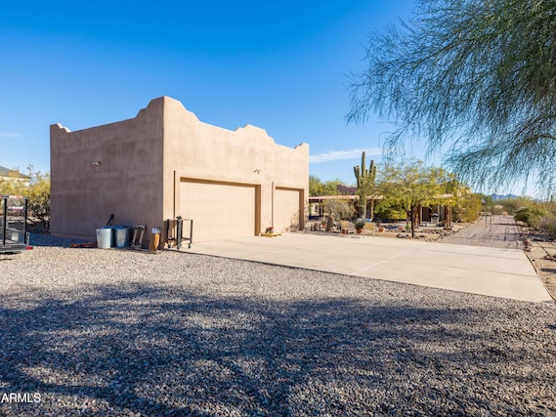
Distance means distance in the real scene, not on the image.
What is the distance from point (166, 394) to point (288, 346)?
4.90 feet

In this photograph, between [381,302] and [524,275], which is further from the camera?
[524,275]

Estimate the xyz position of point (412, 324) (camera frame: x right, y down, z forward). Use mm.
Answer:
(1949, 1680, 4537)

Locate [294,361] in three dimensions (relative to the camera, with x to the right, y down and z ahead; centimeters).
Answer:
(18, 164, 339)

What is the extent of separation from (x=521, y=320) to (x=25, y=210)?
41.3 ft

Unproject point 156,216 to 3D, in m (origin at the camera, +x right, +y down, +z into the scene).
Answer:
(-4.51, 0.29, 11.89)

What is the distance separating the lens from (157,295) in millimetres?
5946

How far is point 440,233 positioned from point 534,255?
739 cm

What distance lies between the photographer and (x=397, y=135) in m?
3.64

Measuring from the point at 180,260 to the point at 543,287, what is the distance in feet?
30.7

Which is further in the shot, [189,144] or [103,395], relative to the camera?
[189,144]

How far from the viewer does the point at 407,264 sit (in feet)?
30.8

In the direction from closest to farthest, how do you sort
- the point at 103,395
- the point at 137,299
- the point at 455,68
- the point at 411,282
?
the point at 103,395 → the point at 455,68 → the point at 137,299 → the point at 411,282

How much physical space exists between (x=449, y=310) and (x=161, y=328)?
4529 millimetres

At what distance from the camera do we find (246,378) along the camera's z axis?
305 cm

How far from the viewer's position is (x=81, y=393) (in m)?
2.77

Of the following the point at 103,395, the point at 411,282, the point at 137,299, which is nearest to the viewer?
the point at 103,395

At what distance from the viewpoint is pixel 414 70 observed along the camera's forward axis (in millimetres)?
3563

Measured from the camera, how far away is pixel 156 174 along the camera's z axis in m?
11.8

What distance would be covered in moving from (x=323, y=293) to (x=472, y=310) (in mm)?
2554

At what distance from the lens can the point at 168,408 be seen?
2580 mm

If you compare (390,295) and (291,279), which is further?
(291,279)

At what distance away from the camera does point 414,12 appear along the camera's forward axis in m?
3.57
